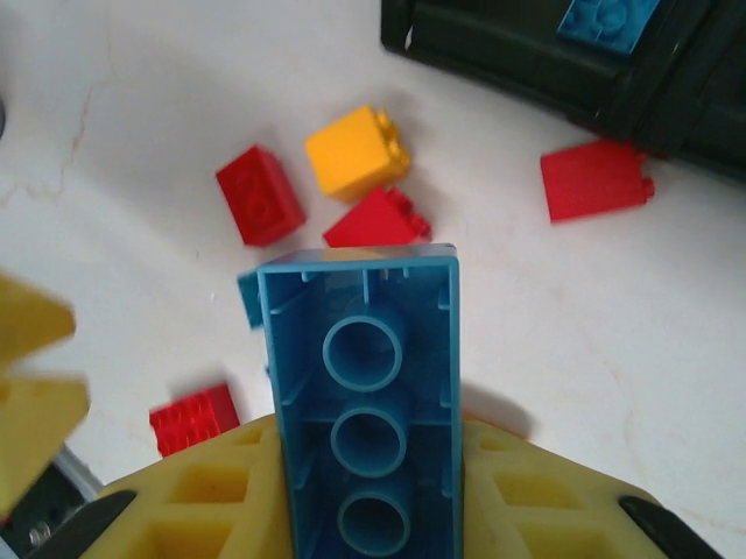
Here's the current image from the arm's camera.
What depth would a depth sensor at the camera report for the red lego at pixel (x=258, y=191)?
[A] 0.367 meters
[B] 0.251 meters
Answer:
[B]
How wide is the red lego at pixel (x=258, y=191) from the gripper's point of view?
[A] 0.372 meters
[B] 0.036 meters
[C] 0.171 meters
[D] 0.078 meters
Answer:
[B]
Can you tell me which is farther away, the yellow lego at pixel (x=356, y=156) or the blue brick at pixel (x=351, y=360)?
[A] the yellow lego
[B] the blue brick
Answer:
[A]
